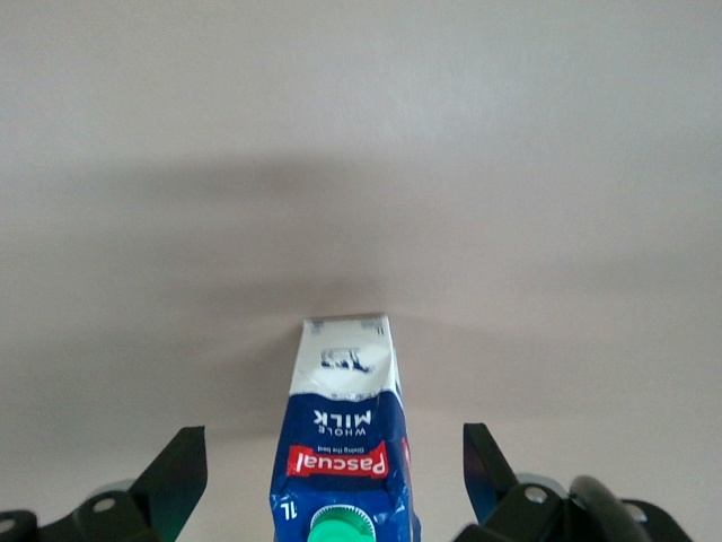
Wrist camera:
> How far is the milk at (344, 429) from me, looking through this camera? In centimetres, please.
25.5cm
> At what distance from the camera does point (29, 52) appear? In centimetres, please.
31.5cm
> Is point (368, 325) nearer the camera than point (245, 60), or is it the reverse?
point (245, 60)
> So how far away from us is point (332, 293) in this picture? In centimetres, please.
37.8cm
> What distance is point (580, 505) from the camera at? In centimetres, please.
10.9cm
> Please verify whether the lens is less than 58cm from point (142, 173). (yes/no)
yes
> Tell me how far into the scene point (656, 402) sits, measured from the camera. In centimetres, please.
42.2cm
